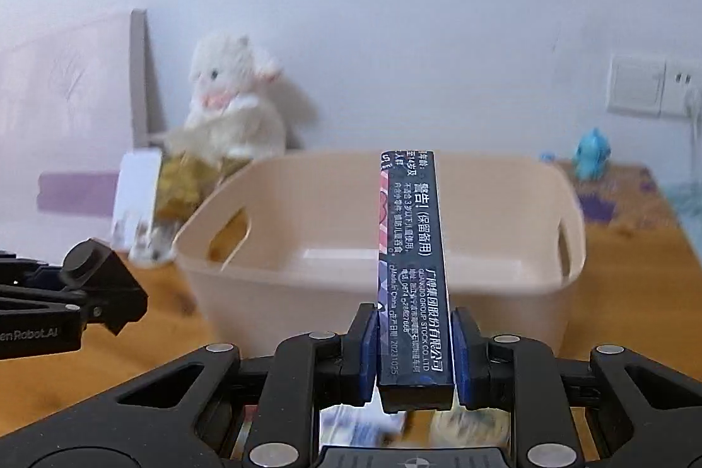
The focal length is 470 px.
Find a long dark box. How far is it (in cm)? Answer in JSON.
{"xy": [414, 354], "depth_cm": 12.2}
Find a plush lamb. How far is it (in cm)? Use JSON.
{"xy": [232, 123], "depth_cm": 64.2}
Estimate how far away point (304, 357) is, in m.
0.086
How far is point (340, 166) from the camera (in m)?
0.463
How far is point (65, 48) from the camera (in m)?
0.713
